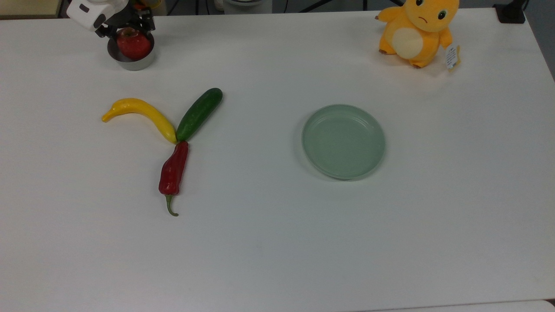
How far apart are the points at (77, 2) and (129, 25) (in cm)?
13.8
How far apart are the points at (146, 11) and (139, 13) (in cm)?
1.7
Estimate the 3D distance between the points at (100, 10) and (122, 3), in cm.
4.9
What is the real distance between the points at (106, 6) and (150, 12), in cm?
13.8
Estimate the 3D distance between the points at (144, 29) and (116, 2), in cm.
15.7
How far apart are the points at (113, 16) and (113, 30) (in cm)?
9.0
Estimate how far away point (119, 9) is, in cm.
80.2
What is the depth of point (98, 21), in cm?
78.2
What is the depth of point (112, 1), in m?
0.772
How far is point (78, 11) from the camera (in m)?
0.771
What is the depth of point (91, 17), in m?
0.770
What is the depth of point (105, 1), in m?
0.759
